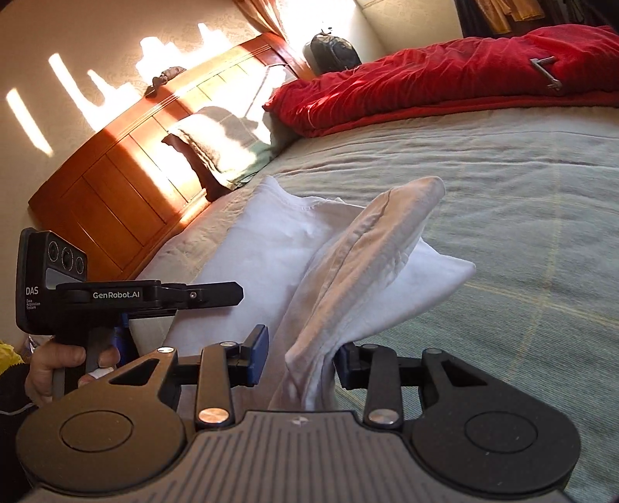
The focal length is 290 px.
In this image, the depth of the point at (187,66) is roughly 1014 mm.
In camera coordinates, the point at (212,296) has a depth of 174 mm.
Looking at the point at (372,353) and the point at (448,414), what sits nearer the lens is the point at (448,414).
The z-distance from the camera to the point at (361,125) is 723 mm.
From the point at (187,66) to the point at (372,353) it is 1421 mm.
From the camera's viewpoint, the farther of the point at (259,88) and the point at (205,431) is the point at (259,88).
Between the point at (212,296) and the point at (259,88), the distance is 1164 mm.
